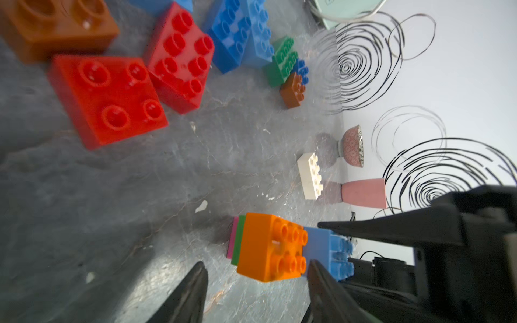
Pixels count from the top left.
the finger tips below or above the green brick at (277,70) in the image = below
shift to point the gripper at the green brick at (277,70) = right 2.5 centimetres, up 8.4 centimetres
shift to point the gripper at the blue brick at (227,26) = left 2.2 centimetres, up 11.3 centimetres
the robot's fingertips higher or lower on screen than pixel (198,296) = higher
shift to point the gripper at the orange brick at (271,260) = right 0.8 centimetres, up 0.0 centimetres
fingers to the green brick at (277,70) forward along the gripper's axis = 17.3 centimetres
